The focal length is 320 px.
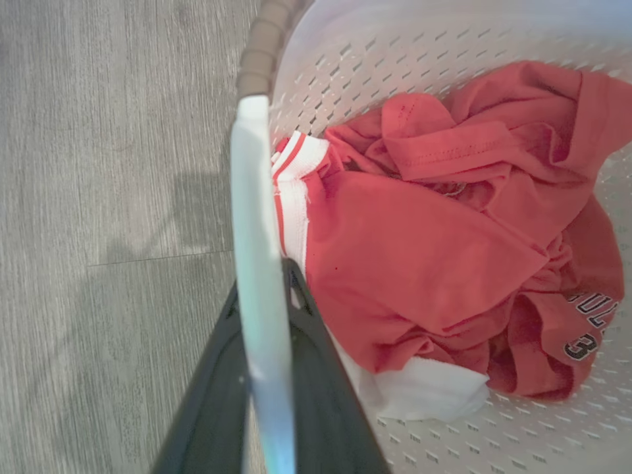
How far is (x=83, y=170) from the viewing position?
0.209 m

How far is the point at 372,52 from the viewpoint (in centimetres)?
15.9

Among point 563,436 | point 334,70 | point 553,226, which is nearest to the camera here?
point 334,70

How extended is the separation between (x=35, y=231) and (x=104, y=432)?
148 millimetres

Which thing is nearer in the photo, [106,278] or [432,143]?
[432,143]

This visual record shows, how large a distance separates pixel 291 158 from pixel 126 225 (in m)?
0.135

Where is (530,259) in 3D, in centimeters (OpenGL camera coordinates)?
(11.8, -1.2, -19.0)

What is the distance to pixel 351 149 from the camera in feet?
0.646

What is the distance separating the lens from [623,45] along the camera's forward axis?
0.600 ft

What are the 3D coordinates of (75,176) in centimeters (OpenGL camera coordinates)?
(-17.0, 4.3, -20.8)

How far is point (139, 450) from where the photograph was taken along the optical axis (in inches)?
8.48

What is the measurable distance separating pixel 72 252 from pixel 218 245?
0.331 feet

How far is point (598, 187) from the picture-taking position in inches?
10.24

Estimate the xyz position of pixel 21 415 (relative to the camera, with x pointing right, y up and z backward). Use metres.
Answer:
(-0.200, -0.123, -0.195)

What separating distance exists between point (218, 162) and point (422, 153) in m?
0.142

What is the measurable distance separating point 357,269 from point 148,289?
0.484ft

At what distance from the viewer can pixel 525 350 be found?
0.207m

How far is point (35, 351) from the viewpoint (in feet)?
0.649

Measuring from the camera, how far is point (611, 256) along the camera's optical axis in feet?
0.784

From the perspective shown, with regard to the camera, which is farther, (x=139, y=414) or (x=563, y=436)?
(x=139, y=414)

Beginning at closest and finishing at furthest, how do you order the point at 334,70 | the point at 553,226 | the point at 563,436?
the point at 334,70
the point at 563,436
the point at 553,226

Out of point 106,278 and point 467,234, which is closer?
point 467,234

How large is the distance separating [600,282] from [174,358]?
0.993ft
